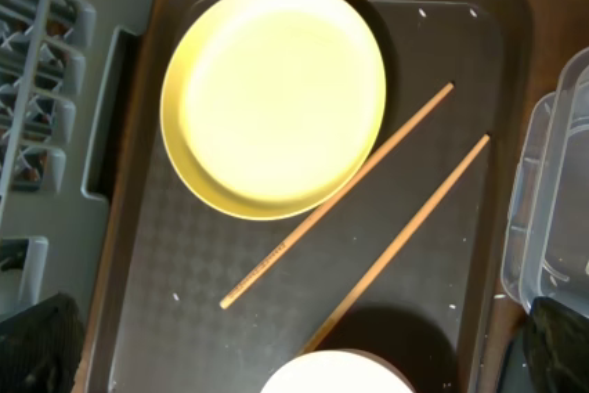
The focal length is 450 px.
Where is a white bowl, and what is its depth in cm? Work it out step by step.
Position in the image: (343, 386)
Edges: (264, 386), (409, 386)
Span in pixels = 409 - 264 = 145 px
Real span: about 9.2 cm
Distance = focal length * real span / span in pixels = 450 * 9.2 / 145 = 28.6 cm
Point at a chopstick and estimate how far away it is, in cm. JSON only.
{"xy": [306, 226], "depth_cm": 33.9}
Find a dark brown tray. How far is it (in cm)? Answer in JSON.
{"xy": [185, 354], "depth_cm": 36.4}
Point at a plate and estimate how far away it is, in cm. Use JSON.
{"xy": [271, 101], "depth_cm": 35.8}
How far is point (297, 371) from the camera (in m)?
0.29
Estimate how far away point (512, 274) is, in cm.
28.8
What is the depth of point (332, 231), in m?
0.33
